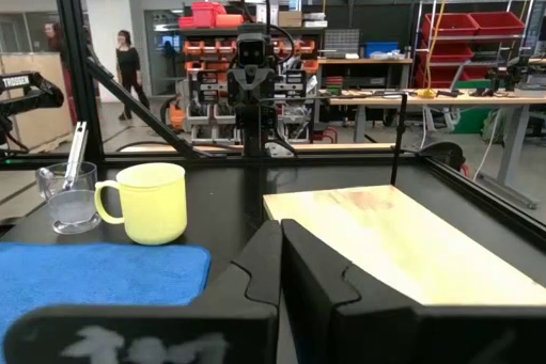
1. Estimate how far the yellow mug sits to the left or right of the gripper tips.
left 13.4 centimeters
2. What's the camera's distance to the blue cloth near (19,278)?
38.6 centimeters
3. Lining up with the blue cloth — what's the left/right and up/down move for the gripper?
left 26.7 centimeters, then down 19.2 centimeters
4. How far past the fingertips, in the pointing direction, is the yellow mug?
32.5 centimeters
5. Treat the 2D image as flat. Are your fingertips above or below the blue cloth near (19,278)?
above
